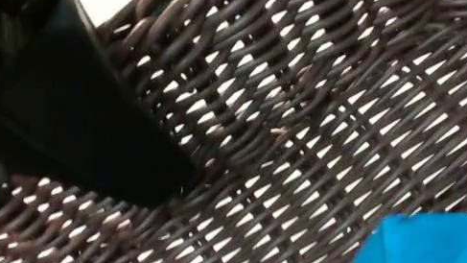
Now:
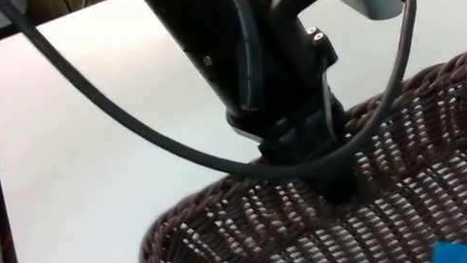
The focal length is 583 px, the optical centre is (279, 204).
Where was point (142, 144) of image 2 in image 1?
out of view
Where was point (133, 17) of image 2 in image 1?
out of view
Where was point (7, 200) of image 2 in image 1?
out of view
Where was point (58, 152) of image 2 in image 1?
out of view
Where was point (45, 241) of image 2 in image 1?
out of view
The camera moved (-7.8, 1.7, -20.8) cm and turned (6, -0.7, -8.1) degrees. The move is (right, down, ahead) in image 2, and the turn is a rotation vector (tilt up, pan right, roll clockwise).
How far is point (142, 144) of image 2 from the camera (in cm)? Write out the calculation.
In image 1: out of view, so can't triangulate
Depth by eye ≈ 60.9 cm
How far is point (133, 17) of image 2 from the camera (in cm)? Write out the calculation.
In image 1: out of view, so can't triangulate
Depth by eye ≈ 69.5 cm
